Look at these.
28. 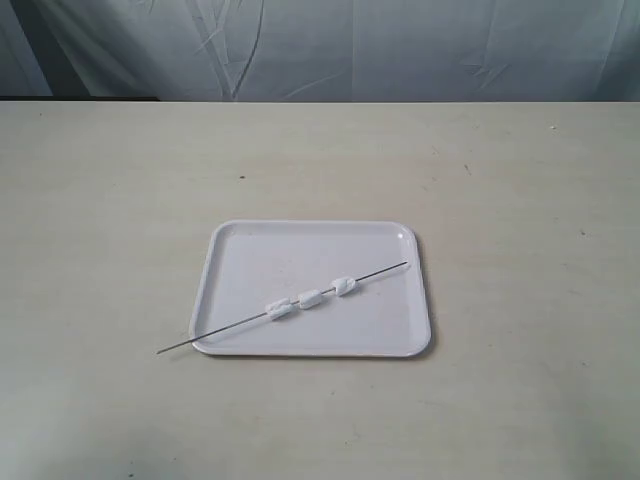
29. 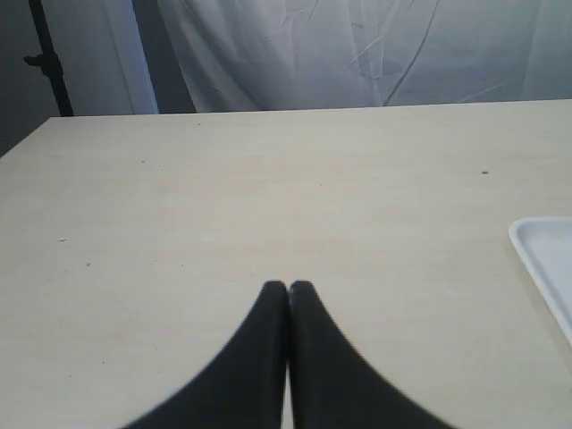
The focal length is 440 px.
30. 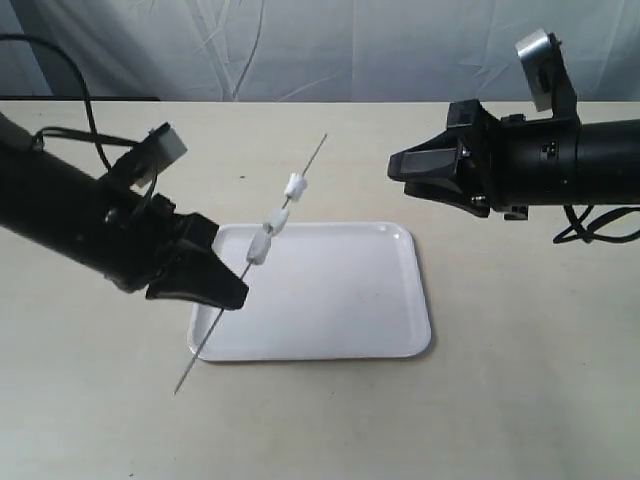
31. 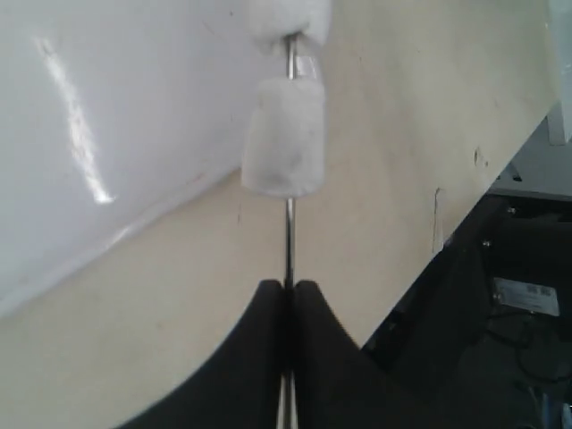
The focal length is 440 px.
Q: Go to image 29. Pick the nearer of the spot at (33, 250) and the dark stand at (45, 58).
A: That's the spot at (33, 250).
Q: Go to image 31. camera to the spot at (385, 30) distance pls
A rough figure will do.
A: Its depth is about 390 millimetres.
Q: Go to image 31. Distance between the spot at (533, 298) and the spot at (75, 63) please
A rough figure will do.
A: approx 471 millimetres
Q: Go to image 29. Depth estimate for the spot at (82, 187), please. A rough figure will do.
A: Depth: 522 millimetres.
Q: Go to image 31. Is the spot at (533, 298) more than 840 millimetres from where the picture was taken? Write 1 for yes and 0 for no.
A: 0
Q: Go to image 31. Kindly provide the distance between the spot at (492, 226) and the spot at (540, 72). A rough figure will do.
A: 325 millimetres or so.
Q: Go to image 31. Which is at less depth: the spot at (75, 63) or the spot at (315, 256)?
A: The spot at (75, 63) is in front.
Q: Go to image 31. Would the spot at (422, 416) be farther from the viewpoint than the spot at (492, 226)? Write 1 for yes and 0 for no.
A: 0
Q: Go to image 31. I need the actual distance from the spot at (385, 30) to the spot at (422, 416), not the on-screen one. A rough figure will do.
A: 378 millimetres
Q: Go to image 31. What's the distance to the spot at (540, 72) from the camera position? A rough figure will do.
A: Maybe 664 millimetres.
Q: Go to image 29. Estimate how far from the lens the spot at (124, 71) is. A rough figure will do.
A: Estimated at 1019 millimetres.
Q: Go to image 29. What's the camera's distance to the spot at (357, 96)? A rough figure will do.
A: It's about 820 millimetres away.
